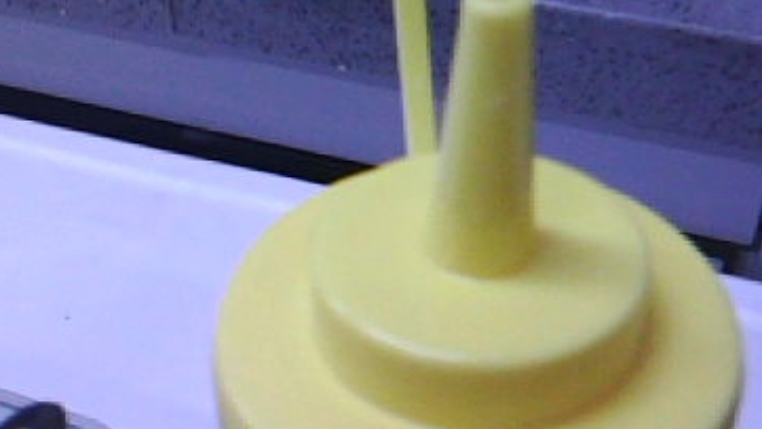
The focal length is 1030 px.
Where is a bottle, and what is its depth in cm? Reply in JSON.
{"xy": [480, 358], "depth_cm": 9.8}
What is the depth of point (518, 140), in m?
0.10
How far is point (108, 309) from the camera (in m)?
0.35
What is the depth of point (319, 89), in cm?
40.6
